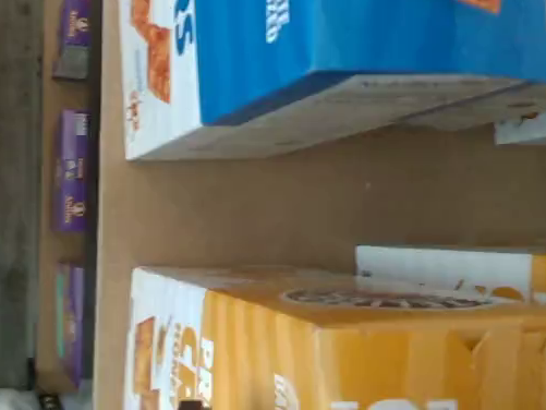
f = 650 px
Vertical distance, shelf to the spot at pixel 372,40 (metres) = 0.215
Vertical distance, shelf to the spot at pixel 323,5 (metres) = 0.212
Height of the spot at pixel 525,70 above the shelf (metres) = 0.217
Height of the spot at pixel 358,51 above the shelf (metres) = 0.214
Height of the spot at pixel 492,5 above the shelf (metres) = 0.217
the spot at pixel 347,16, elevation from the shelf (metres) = 0.214
